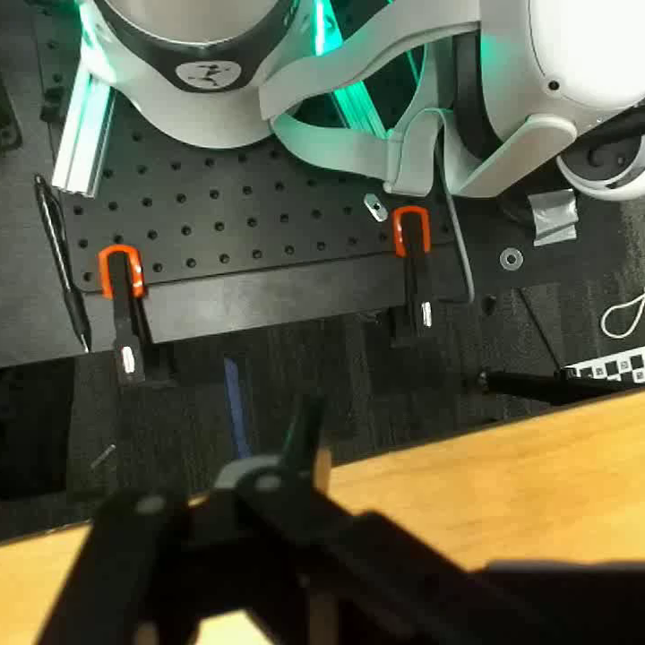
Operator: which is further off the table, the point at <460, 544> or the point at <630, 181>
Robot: the point at <630, 181>
